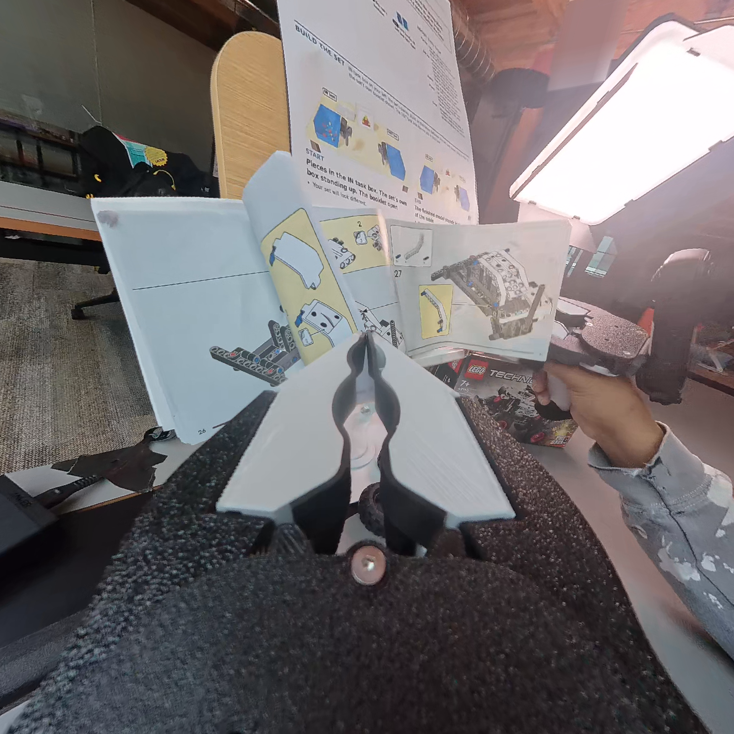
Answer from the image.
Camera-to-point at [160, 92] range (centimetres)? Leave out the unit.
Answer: 252.6
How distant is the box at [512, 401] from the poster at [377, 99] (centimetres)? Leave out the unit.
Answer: 43.0
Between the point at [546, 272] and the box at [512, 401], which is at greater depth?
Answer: box at [512, 401]
